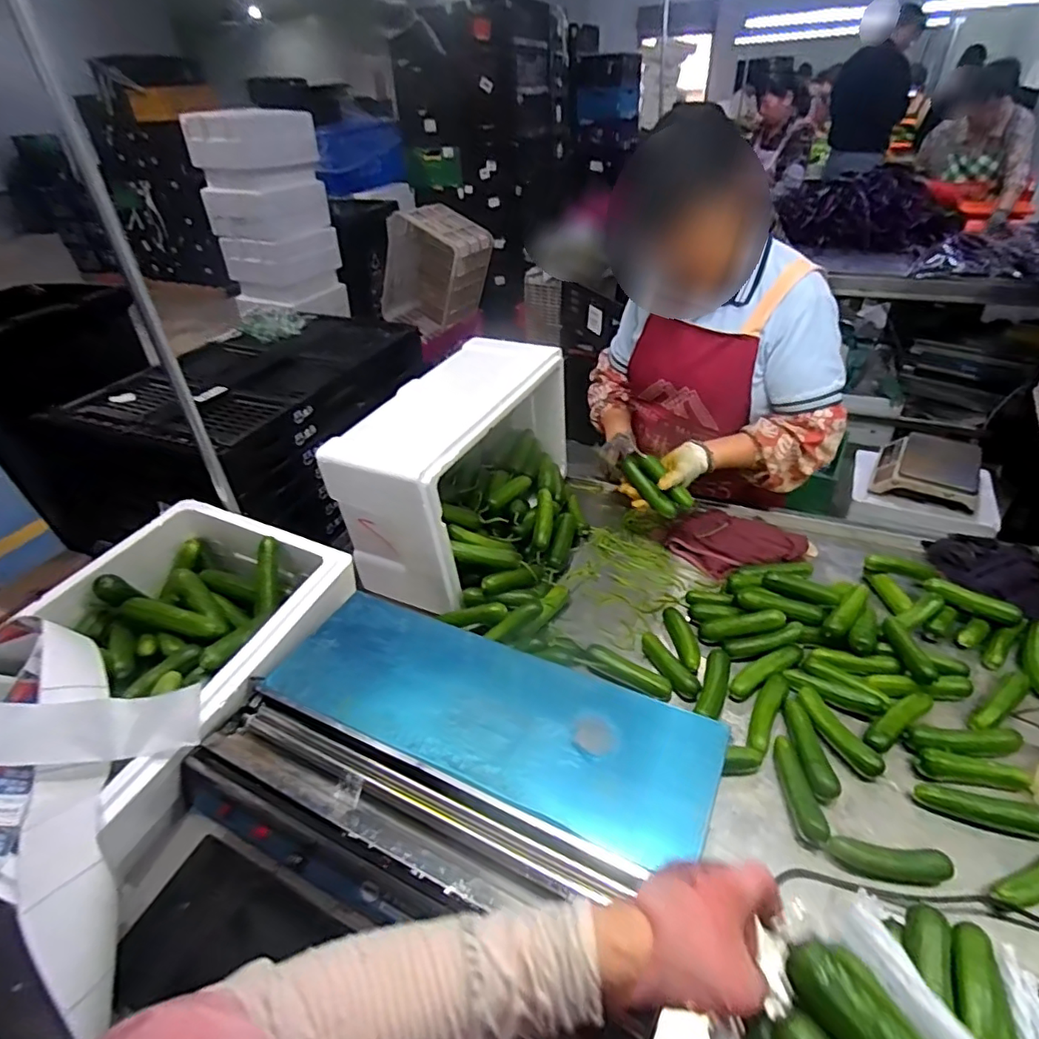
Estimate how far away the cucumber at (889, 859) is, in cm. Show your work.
Endpoints: (825, 853), (954, 872)
Physical span ≈ 14.2 cm
Span in the image = √((954 - 825)² + (872 - 853)²) = 130 px
Focal length ≈ 570 px
Distance from the camera = focal length · physical span / span in the image = 570 · 14.2 / 130 = 62.3 cm
